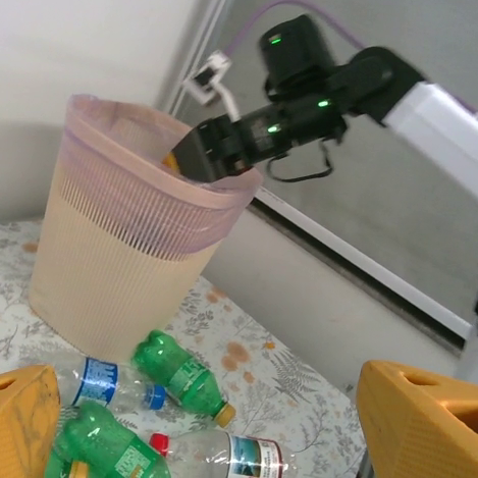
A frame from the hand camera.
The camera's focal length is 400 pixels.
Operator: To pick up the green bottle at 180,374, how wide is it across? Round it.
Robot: 6 cm
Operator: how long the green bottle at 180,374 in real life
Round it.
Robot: 14 cm
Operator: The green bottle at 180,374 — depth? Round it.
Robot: 54 cm
